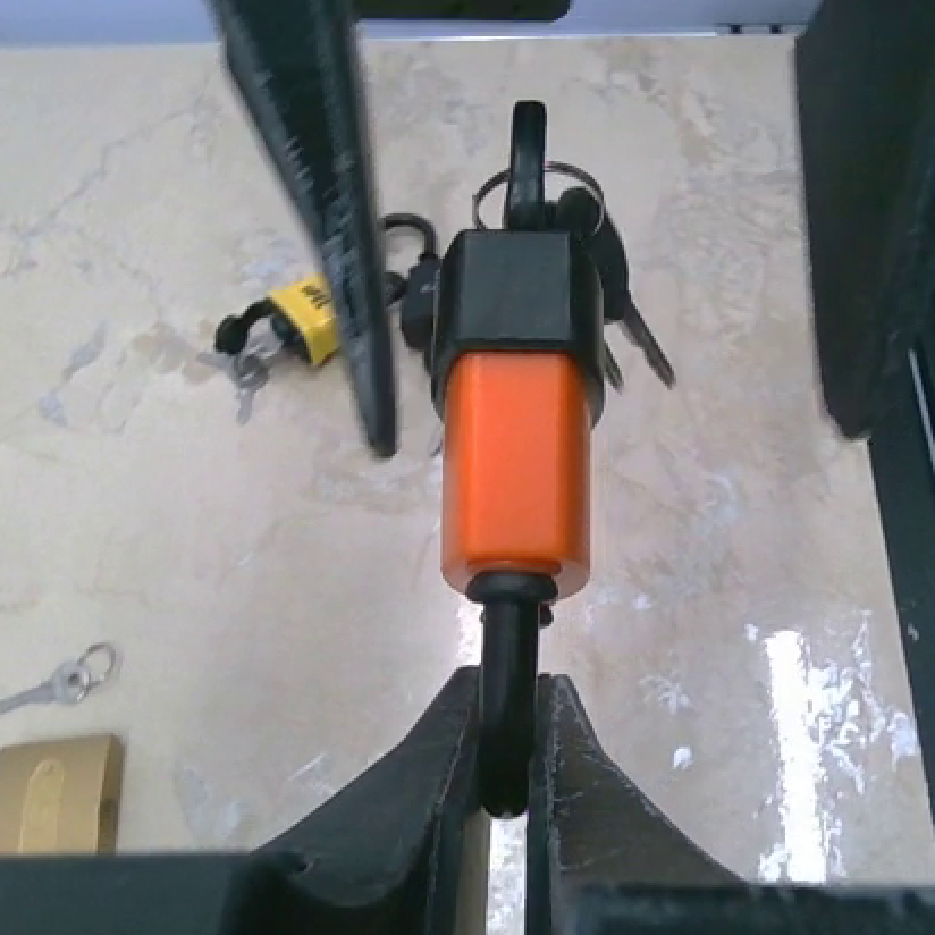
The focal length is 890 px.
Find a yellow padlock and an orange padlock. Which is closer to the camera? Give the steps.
Yellow padlock: pixel (289, 318), depth ≈ 48.1 cm
Orange padlock: pixel (509, 455), depth ≈ 10.7 cm
Compare the depths: 10.7 < 48.1
Closer: orange padlock
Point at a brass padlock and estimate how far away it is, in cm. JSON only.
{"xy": [30, 795], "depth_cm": 37.9}
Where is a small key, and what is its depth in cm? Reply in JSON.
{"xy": [62, 677], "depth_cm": 41.9}
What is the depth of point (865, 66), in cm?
13.1
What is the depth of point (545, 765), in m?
0.102
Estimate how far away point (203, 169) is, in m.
0.581
